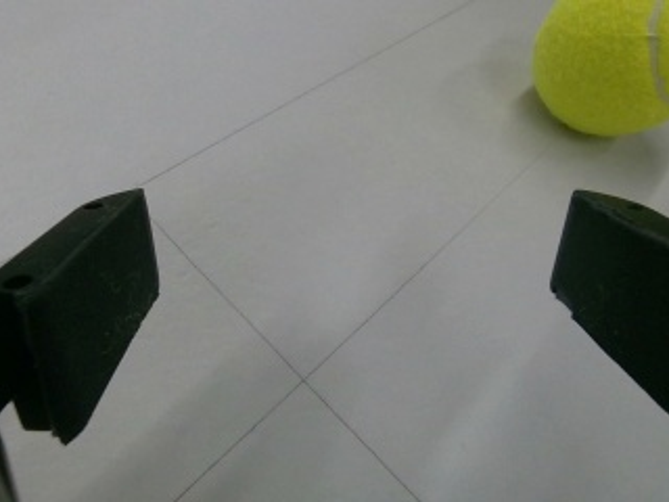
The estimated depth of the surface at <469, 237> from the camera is 0.166 meters.
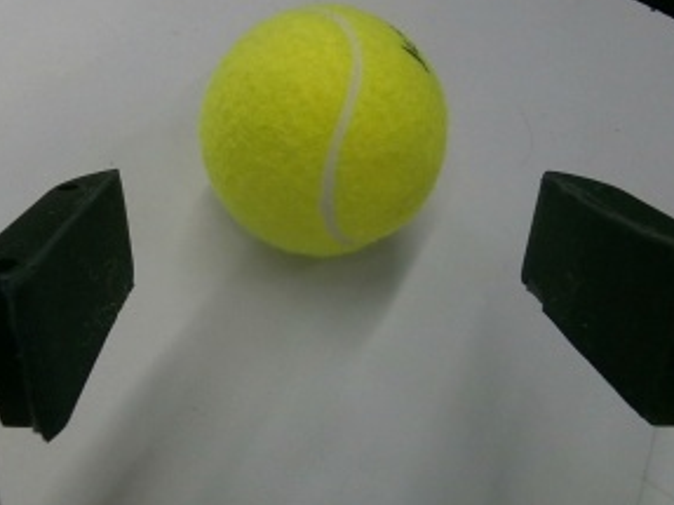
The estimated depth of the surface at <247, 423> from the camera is 0.130 meters.
